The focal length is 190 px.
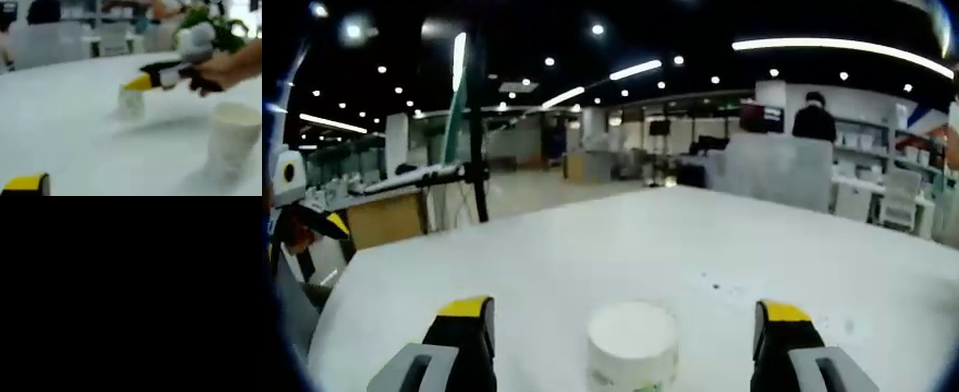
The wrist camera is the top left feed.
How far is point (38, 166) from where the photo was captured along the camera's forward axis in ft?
0.913

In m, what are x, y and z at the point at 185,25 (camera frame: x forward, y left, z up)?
(0.799, -0.244, 0.336)

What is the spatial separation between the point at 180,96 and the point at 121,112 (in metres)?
0.225

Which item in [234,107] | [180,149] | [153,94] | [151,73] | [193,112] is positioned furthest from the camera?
[153,94]

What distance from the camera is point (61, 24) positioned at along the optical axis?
107.7 cm

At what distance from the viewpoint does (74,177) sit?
261mm

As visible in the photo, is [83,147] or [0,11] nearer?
[83,147]

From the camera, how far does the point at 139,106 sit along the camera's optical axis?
1.403 ft

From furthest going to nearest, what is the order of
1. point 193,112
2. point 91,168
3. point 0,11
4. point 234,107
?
point 0,11 → point 193,112 → point 91,168 → point 234,107

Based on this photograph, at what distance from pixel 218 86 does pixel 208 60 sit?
64 millimetres

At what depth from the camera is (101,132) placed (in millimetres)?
383

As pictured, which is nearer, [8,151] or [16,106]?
[8,151]

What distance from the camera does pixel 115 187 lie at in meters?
0.245

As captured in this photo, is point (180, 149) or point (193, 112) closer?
point (180, 149)

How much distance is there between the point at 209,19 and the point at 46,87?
29.72 inches

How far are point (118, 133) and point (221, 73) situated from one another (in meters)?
0.240

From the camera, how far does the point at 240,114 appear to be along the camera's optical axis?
223 millimetres

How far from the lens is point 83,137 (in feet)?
1.195

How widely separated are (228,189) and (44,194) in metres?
0.244

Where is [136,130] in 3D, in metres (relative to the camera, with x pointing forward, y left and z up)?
(0.388, -0.011, -0.068)

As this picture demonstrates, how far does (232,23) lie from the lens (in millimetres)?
710

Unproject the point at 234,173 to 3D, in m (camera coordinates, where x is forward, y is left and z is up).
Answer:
(0.228, -0.146, -0.111)

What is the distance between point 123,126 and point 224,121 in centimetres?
24.1
